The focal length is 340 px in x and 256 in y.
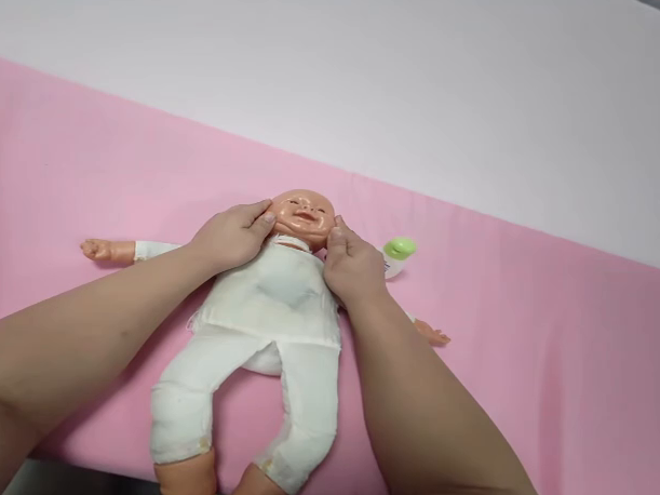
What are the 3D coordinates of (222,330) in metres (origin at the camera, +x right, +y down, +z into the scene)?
(-0.107, 0.109, 0.316)

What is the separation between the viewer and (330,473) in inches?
12.06

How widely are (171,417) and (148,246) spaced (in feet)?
0.80

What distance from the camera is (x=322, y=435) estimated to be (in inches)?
10.84

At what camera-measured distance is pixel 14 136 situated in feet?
1.56

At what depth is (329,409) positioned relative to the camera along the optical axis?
11.57 inches

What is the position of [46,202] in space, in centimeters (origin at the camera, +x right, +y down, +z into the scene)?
(-38.2, -8.1, 40.1)

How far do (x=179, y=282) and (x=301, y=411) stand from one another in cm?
19.1

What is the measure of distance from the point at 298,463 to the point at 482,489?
142mm

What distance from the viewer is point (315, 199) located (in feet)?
1.54

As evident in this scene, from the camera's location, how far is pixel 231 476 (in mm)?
263

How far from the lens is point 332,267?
16.15 inches

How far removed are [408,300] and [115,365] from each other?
1.484 feet

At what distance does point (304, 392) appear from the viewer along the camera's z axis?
0.29 metres

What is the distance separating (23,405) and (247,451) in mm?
190

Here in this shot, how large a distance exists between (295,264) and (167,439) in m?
0.25

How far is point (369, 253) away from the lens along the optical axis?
0.42m

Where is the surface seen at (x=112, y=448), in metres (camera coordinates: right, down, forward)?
(-0.181, 0.223, 0.247)
